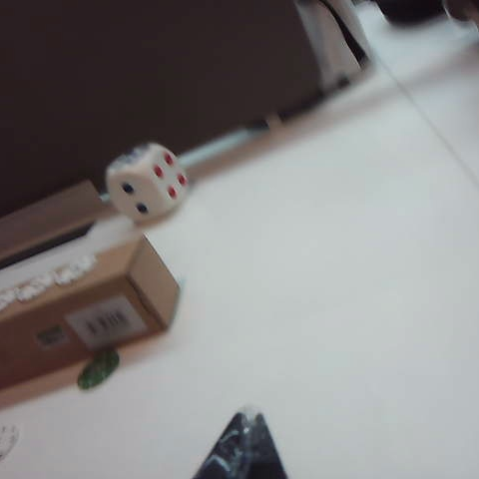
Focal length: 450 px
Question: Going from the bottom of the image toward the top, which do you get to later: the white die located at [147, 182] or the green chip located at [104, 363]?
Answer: the white die

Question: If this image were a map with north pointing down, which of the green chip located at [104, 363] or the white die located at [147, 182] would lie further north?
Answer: the green chip

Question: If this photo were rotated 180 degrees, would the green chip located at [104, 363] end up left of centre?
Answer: no

